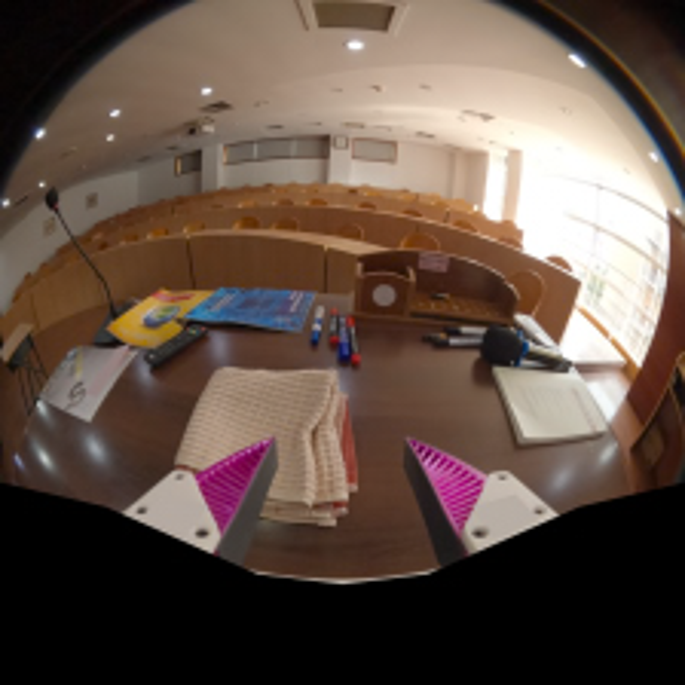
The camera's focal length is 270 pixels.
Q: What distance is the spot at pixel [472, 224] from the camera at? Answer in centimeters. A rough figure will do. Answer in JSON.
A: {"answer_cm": 315}
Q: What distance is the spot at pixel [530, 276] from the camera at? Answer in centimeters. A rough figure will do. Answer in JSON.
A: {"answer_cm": 164}
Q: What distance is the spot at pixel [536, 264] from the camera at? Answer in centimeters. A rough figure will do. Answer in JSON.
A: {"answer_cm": 189}
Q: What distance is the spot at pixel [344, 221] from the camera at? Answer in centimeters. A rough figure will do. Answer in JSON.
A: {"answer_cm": 295}
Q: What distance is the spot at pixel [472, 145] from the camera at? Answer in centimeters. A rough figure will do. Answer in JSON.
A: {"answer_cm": 427}
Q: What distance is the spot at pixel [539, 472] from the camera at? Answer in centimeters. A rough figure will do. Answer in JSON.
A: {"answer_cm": 26}
